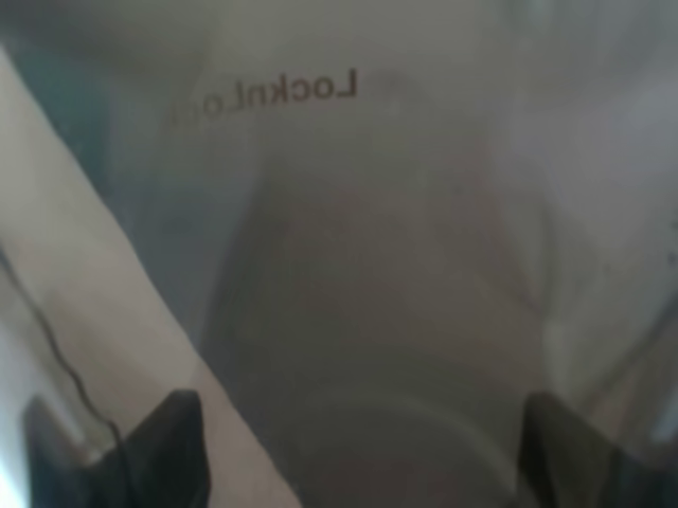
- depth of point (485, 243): 22cm
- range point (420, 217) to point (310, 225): 4cm
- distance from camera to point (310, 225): 22cm
